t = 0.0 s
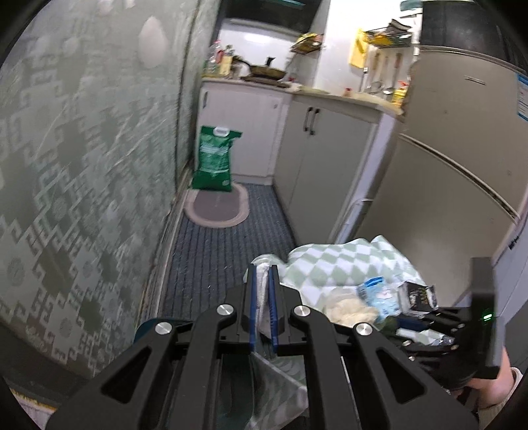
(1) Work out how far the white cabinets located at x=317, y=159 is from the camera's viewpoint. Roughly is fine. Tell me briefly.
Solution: About 83cm.
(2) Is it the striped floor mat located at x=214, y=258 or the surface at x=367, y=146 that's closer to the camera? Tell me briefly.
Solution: Looks like the surface at x=367, y=146.
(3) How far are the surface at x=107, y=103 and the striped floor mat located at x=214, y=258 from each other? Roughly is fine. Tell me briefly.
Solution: Best guess: 73cm.
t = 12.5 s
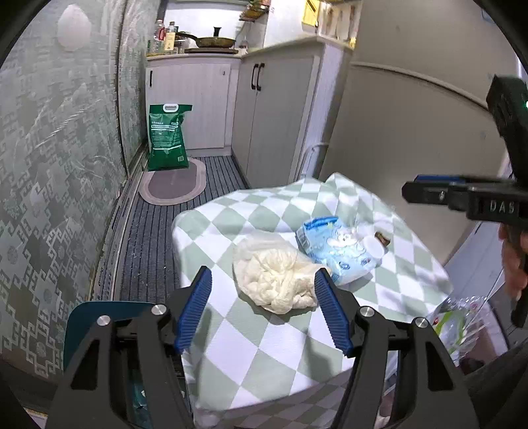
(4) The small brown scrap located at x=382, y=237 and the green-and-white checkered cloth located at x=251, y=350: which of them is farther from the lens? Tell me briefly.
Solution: Farther: the small brown scrap
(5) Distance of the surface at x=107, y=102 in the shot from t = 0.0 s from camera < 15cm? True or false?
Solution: false
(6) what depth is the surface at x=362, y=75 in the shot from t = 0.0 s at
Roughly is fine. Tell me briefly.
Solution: That's 106cm.
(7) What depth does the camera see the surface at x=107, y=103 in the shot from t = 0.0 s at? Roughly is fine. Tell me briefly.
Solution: Around 22cm.
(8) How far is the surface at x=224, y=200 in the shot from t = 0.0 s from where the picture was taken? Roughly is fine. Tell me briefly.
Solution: Somewhere near 124cm.
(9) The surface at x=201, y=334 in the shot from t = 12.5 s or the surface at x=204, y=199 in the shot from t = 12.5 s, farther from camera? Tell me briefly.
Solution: The more distant is the surface at x=204, y=199 in the shot from t = 12.5 s.
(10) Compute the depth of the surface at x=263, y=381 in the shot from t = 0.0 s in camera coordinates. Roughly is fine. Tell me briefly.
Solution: Looks like 28cm.
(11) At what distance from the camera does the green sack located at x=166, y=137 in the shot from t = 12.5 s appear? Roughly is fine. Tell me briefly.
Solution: The green sack located at x=166, y=137 in the shot from t = 12.5 s sits about 105cm away.
